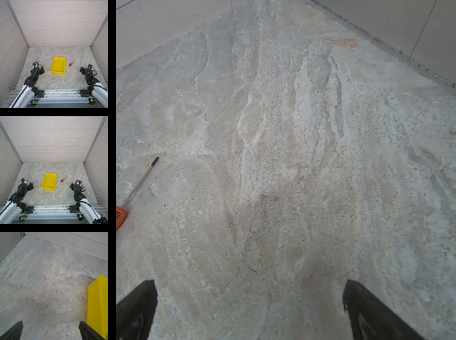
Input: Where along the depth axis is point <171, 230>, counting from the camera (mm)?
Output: 175 millimetres
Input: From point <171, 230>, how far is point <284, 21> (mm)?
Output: 363 millimetres
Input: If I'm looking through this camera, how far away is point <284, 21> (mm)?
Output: 349 millimetres
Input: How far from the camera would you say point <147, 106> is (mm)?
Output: 285 millimetres
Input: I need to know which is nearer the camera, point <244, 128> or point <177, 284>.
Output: point <177, 284>
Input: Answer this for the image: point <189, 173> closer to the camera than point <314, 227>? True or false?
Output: false
